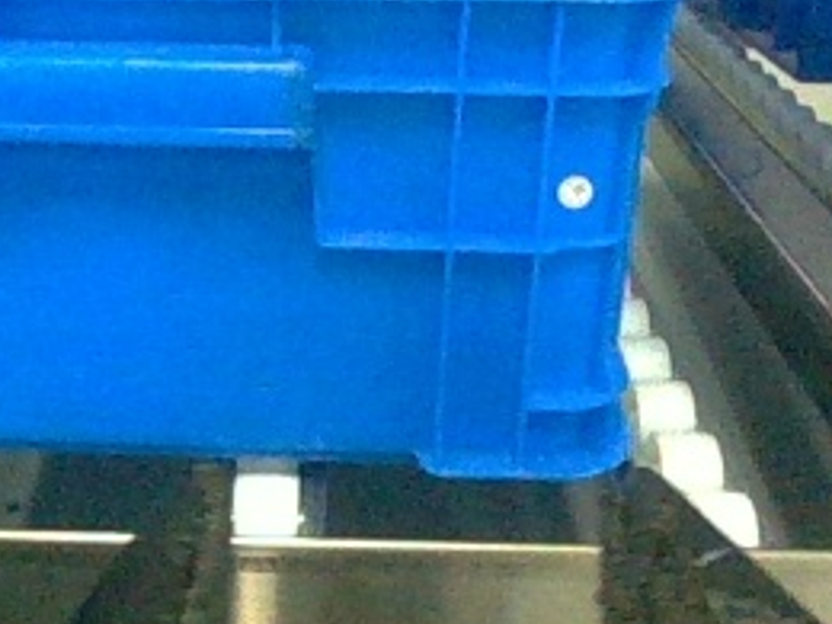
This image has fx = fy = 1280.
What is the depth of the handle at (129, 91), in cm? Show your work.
Actual size: about 2.8 cm
Opposite edges: (128, 146), (130, 46)
Size in the image = sqrt((130 - 128)^2 + (146 - 46)^2) = 100 px
Distance = focal length * actual size / size in the image = 1280 * 2.8 / 100 = 35.8 cm
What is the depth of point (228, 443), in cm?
42.3
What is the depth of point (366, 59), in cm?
36.4
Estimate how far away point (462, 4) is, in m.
0.356
